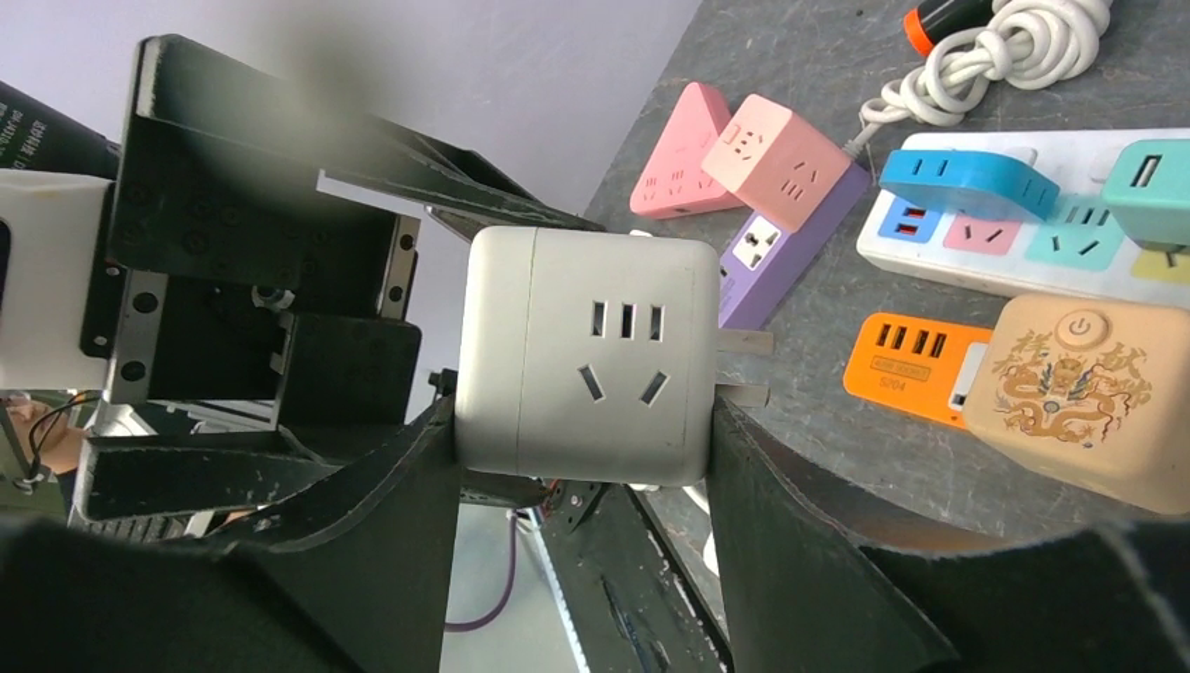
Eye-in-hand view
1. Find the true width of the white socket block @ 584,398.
5.5cm or so.
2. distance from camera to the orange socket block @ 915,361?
It's 30.8cm away.
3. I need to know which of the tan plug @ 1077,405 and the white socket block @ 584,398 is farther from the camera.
It would be the tan plug.
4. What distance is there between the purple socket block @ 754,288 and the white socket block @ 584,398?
Estimated: 32.5cm.
